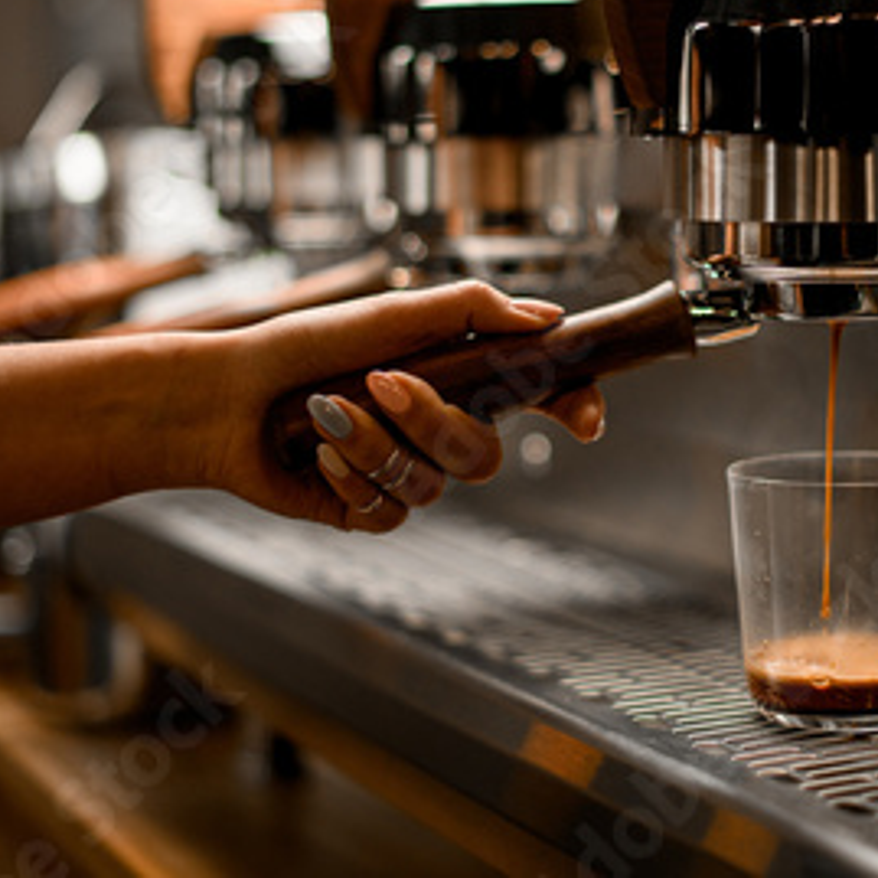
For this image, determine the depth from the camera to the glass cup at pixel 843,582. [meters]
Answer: 0.953 m
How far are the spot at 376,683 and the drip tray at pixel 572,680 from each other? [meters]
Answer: 0.091 m
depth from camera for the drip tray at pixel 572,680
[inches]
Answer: 40.3 in
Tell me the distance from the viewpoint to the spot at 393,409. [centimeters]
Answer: 96.9 cm
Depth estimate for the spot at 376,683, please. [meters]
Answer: 1.076 m
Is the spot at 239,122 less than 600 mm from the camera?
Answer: no
